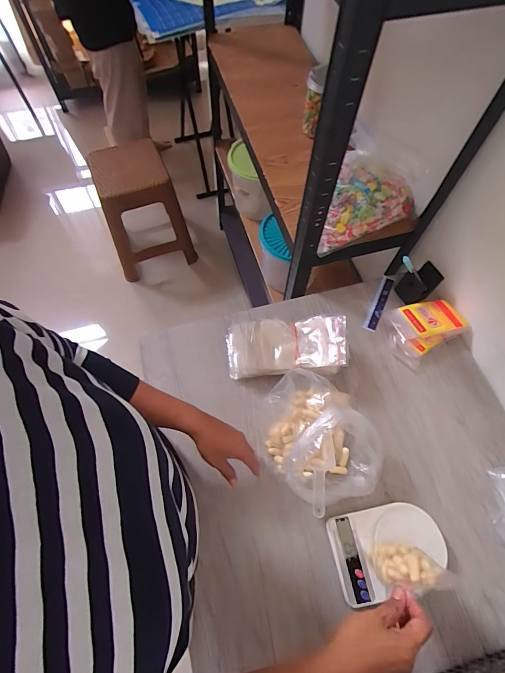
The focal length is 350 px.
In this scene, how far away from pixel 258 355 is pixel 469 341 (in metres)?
0.464

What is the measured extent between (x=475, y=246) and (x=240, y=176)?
0.682 meters

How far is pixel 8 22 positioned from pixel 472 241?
2179 mm

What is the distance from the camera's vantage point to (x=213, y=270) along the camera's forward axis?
175.9 cm

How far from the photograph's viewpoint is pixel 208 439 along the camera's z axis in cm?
52.2

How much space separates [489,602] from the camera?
56.5 centimetres

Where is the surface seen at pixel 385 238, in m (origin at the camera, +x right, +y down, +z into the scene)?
(0.291, -0.215, 0.761)

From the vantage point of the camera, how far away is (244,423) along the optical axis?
0.688 metres

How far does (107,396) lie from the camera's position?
12.90 inches

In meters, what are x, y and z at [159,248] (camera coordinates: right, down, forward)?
(-0.409, -0.387, 1.529)

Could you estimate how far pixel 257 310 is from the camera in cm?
77.9

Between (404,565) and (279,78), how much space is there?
1179mm

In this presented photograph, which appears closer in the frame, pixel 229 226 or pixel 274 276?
pixel 274 276

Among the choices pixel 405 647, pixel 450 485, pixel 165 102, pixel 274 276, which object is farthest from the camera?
pixel 165 102

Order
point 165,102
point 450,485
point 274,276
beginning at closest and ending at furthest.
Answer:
1. point 450,485
2. point 274,276
3. point 165,102

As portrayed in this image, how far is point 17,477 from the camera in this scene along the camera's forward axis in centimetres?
21.9

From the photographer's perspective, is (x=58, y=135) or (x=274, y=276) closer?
(x=274, y=276)

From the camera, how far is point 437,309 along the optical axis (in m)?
0.760

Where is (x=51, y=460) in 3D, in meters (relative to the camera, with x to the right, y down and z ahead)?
(-0.138, 0.085, 0.239)

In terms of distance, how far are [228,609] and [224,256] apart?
1454 millimetres

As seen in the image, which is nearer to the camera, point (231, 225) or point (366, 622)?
point (366, 622)

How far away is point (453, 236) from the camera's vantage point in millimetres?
741

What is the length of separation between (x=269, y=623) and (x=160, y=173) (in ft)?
4.401
